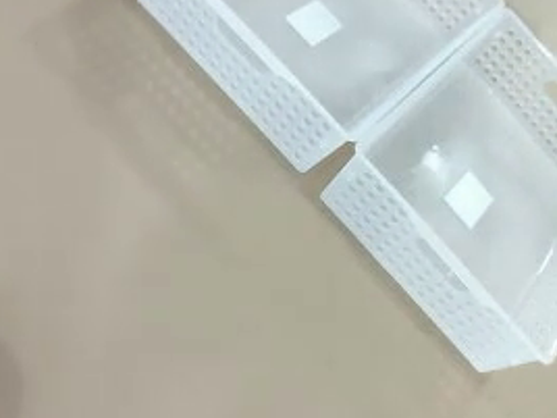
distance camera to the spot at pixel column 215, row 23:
0.533 meters.
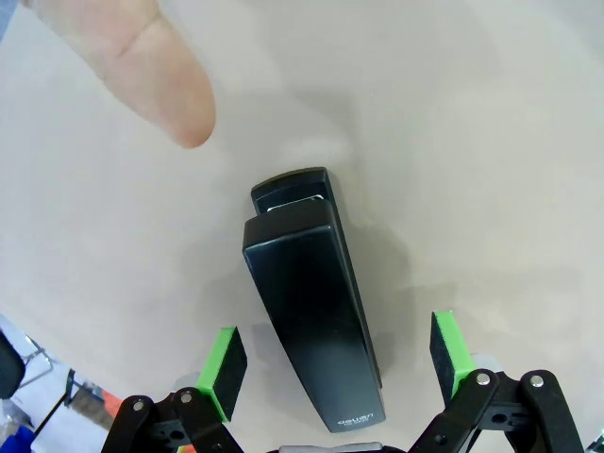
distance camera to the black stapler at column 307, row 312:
0.103 meters.
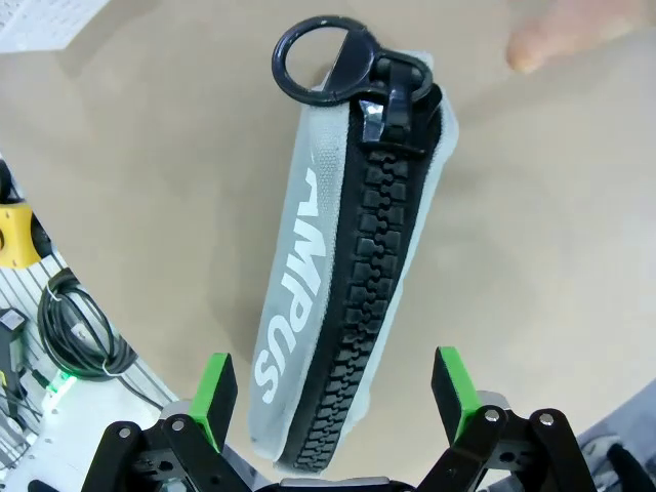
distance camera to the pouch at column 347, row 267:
0.127 meters.
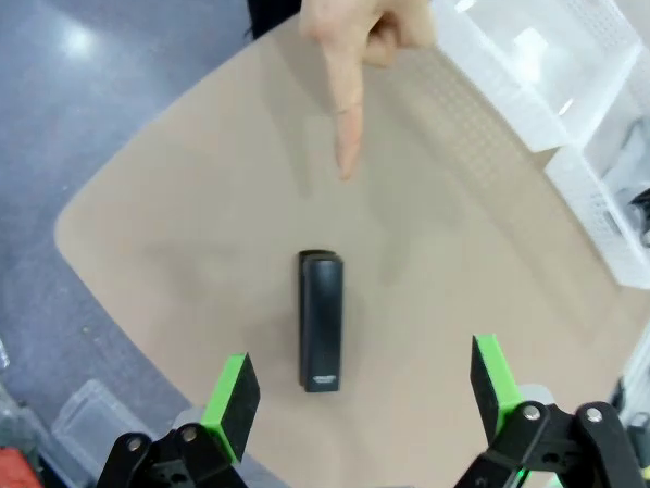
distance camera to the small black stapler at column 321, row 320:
0.293 meters.
